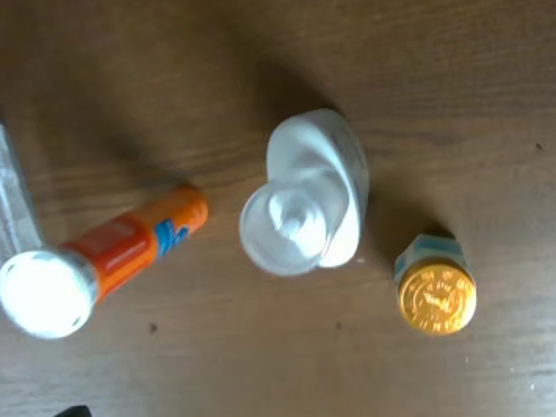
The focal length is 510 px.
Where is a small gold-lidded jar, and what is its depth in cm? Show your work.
Pixel: (436, 287)
Endpoints: (398, 285), (473, 285)
Size in pixels = 473 - 398 = 75 px
Real size ≈ 3.7 cm
Depth = focal length × real size / size in pixels = 510 × 3.7 / 75 = 25.2 cm
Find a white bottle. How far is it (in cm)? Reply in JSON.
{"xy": [304, 210], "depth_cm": 15.6}
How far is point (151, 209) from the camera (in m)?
0.261
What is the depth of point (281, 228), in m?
0.157
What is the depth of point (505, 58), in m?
0.265
